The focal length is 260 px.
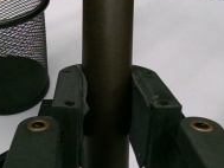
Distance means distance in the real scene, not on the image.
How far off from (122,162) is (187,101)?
20.0 centimetres

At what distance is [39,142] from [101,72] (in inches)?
1.25

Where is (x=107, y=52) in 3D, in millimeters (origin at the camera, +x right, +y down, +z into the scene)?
(-2, -10, 83)

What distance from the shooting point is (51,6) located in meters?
0.389

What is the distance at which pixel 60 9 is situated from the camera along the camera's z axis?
0.386 meters

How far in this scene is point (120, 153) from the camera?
3.64 inches

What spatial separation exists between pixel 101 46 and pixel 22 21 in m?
0.115

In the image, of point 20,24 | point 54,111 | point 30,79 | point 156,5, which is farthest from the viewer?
point 156,5

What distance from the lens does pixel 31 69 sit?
0.216m

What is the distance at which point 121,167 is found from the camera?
9.3cm

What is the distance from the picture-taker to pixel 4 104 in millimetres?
225

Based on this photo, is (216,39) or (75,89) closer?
(75,89)

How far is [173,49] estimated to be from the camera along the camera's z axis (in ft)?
1.132

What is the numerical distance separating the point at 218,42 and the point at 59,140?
351 millimetres

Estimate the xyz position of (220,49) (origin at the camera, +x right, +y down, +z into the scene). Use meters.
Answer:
(0.145, -0.047, 0.358)

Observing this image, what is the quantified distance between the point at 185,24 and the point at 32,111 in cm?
26.7

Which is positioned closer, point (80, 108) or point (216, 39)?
point (80, 108)

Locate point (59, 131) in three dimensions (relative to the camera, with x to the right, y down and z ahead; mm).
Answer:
(-14, 13, 69)

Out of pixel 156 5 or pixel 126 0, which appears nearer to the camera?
pixel 126 0

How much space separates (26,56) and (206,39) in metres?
0.264

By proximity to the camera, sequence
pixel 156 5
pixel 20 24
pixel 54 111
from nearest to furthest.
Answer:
pixel 54 111
pixel 20 24
pixel 156 5

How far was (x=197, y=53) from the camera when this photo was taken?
0.343 m

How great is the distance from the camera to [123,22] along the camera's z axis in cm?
8.3
